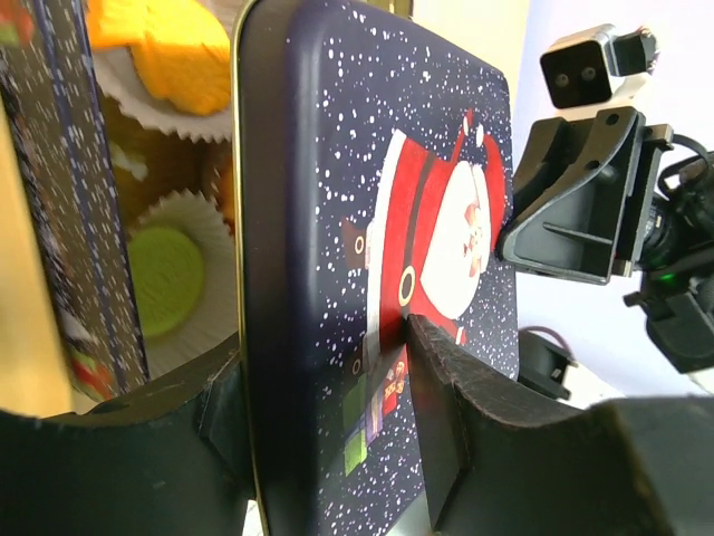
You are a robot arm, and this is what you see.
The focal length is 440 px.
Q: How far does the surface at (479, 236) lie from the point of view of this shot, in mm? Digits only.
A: 194
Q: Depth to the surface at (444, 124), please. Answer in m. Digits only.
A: 0.150
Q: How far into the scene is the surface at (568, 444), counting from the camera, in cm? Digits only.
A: 4.0
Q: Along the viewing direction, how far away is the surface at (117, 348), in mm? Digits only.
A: 135
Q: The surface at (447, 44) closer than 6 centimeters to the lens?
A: no
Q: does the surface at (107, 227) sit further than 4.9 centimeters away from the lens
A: yes
